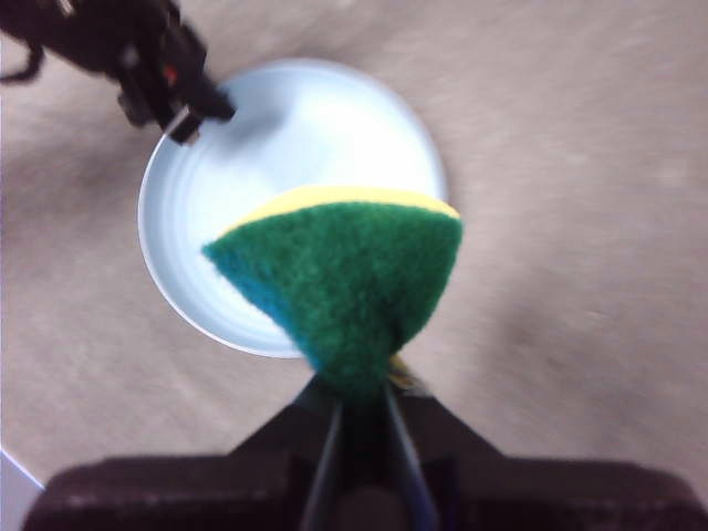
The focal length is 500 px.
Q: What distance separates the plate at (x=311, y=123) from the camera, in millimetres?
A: around 397 millimetres
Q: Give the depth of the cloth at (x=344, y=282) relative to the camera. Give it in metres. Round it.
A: around 0.10 metres
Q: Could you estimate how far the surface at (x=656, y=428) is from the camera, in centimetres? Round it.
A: around 32 centimetres
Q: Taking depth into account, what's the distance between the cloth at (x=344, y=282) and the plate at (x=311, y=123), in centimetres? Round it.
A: around 33 centimetres
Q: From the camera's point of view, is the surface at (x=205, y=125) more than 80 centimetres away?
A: no
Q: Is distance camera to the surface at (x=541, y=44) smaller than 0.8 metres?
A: yes
